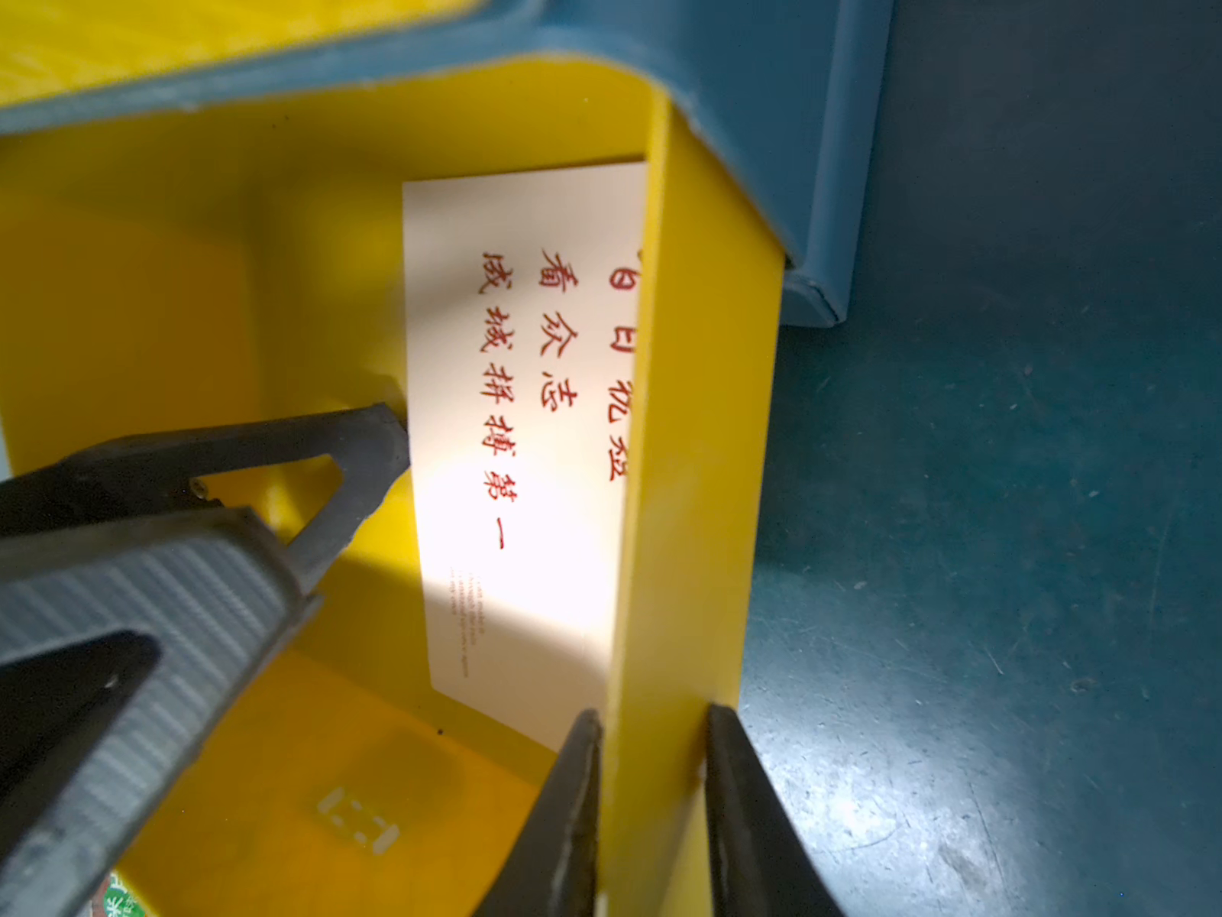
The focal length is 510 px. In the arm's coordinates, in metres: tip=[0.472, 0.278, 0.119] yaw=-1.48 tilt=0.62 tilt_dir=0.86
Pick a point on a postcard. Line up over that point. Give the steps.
Postcard: at (522, 444)
Going straight down, the gripper lands at: (769, 592)
Error right in the picture ≈ -0.046 m
Error up in the picture ≈ 0.051 m
Picture right, in the arm's axes = (cos(yaw), sin(yaw)) = (cos(-1.48), sin(-1.48)) = (0.091, -0.996)
Picture up, in the arm's axes = (-sin(yaw), cos(yaw)) = (0.996, 0.091)
Move = error right · picture right + error up · picture up = -0.046 · (0.091, -0.996) + 0.051 · (0.996, 0.091) = (0.047, 0.050) m
Target = tip + move = (0.472, 0.278) + (0.047, 0.050) = (0.519, 0.328) m
Distance to move = √(0.047² + 0.050²) = 0.069 m
Lined up before the move (within 0.02 m)? 0.069 ≥ 0.02, so no
